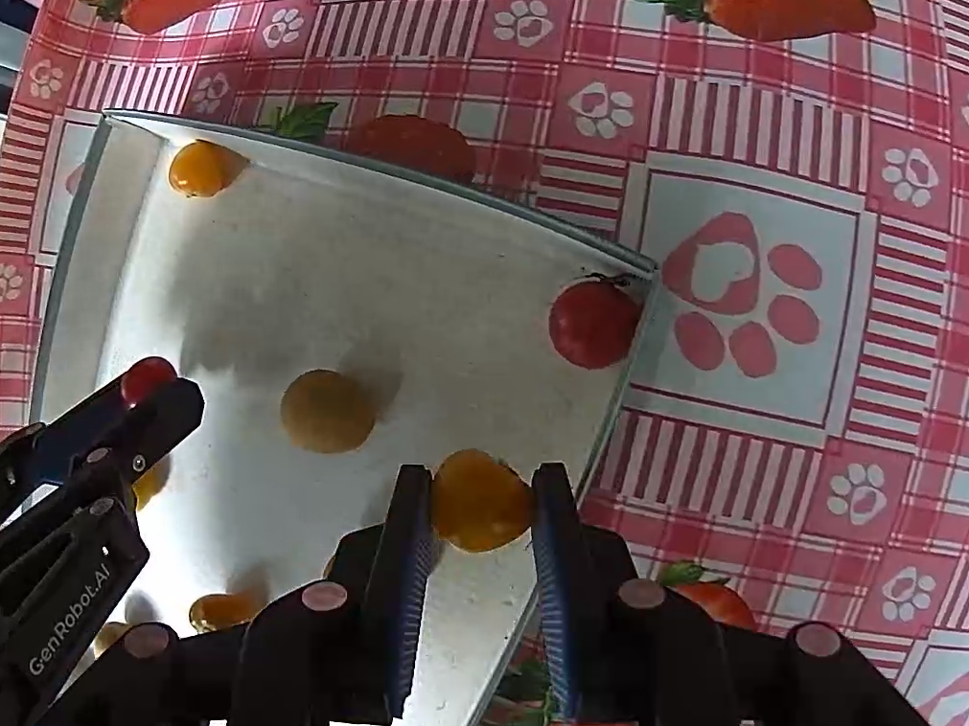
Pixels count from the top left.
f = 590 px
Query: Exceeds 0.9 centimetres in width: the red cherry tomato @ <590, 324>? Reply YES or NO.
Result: YES
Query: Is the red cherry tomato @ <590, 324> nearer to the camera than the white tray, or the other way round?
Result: the red cherry tomato
